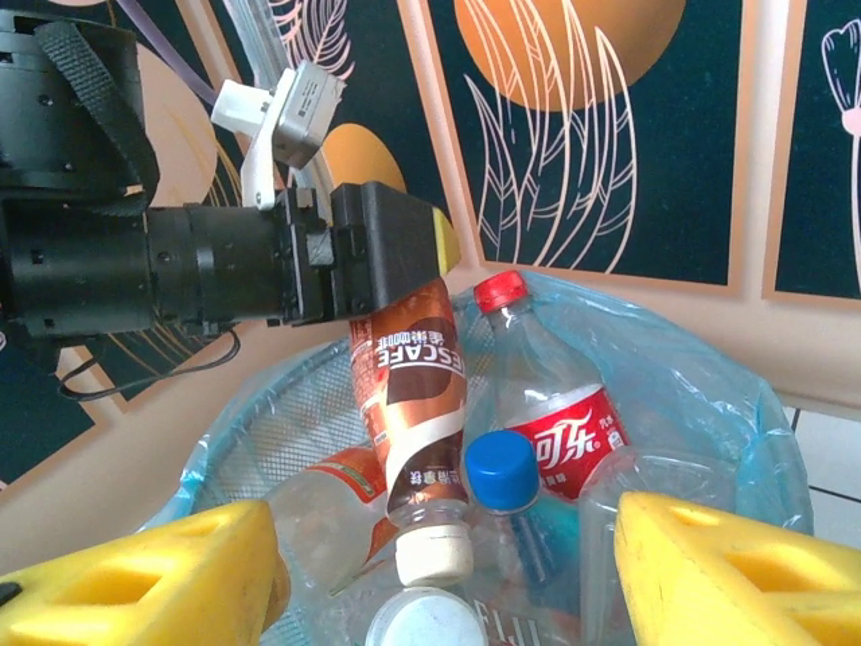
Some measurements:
If the arm must approach the red-labelled cola bottle at (x=564, y=419) from the side without crossing over the brown-labelled bottle at (x=417, y=389) in the image, should it come from the left or right?
Answer:
Right
If a finger tracing straight across the picture must touch the red-labelled cola bottle at (x=564, y=419) before the brown-labelled bottle at (x=417, y=389), does it start from the left or right?
Answer:
Right
